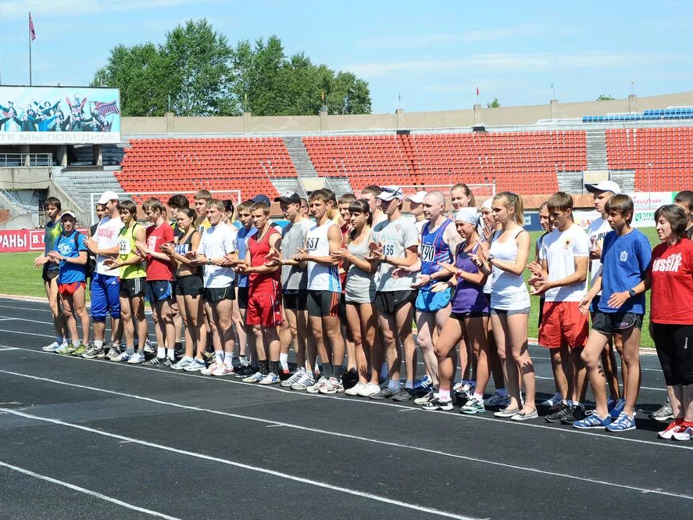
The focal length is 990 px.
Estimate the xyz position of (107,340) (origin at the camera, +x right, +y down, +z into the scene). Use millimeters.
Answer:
(-3644, 1227, 15065)

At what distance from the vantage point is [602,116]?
63.0m

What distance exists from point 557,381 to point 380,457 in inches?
87.2

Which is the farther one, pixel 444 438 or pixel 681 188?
pixel 681 188

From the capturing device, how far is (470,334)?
31.0 feet

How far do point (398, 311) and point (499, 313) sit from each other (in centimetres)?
136

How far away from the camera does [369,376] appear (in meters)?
10.7

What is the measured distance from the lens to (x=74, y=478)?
23.2 feet

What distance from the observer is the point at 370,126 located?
6339 centimetres

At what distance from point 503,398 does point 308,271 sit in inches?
100

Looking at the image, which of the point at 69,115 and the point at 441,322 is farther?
the point at 69,115

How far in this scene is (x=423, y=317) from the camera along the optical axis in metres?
9.86

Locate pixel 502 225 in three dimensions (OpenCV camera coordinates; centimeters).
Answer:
(145, -32, 914)

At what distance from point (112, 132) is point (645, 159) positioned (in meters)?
29.3

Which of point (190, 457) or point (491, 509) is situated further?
point (190, 457)

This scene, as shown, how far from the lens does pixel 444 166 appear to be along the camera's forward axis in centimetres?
5519

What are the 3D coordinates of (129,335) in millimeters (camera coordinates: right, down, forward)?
(-2864, 1000, 13033)

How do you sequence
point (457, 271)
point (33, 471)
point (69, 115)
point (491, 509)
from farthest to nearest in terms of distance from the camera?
1. point (69, 115)
2. point (457, 271)
3. point (33, 471)
4. point (491, 509)

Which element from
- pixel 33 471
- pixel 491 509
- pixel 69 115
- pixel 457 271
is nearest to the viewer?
pixel 491 509

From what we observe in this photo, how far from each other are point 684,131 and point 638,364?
53.0 m

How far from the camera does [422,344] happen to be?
987cm

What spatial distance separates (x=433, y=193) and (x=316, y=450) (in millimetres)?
3122

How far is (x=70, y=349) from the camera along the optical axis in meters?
13.9
